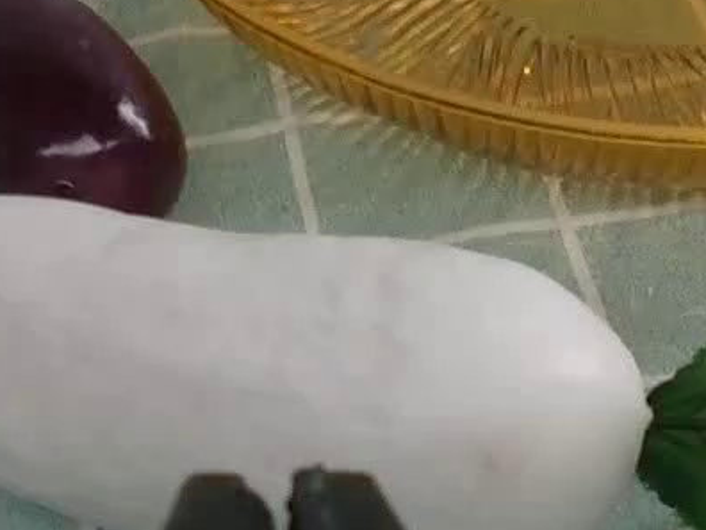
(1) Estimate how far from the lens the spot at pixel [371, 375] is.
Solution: I'd estimate 223 mm.
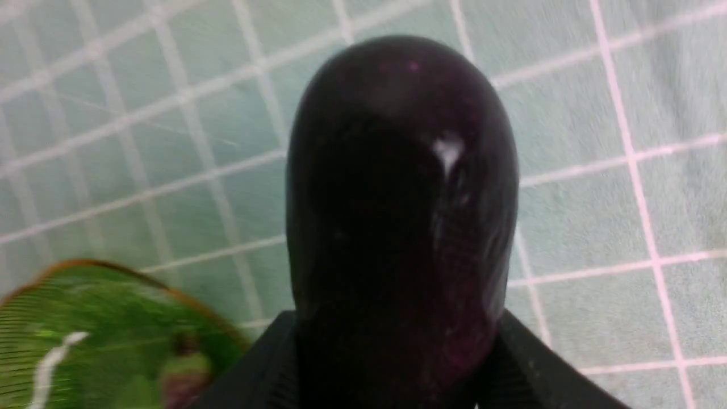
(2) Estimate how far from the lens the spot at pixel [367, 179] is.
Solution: I'd estimate 83 mm.
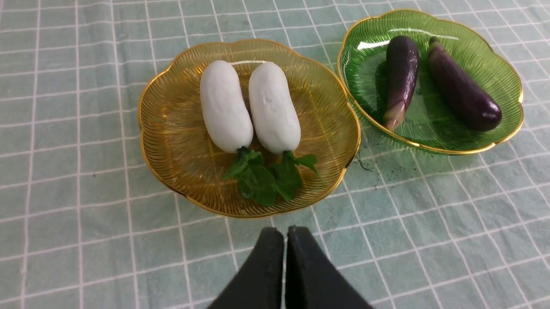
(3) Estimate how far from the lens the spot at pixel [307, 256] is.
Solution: I'd estimate 95 mm.
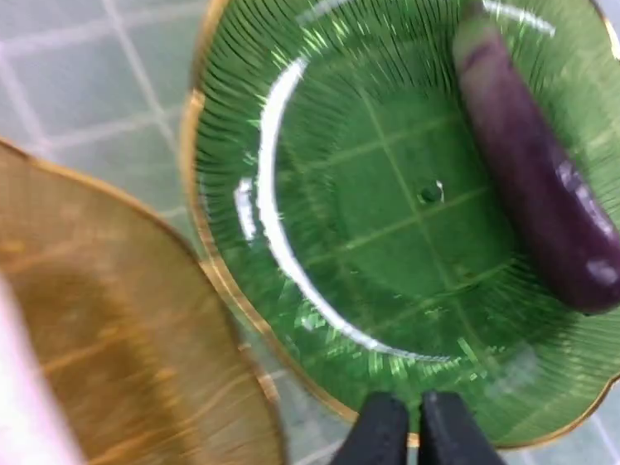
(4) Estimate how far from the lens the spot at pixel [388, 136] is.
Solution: I'd estimate 366 mm.
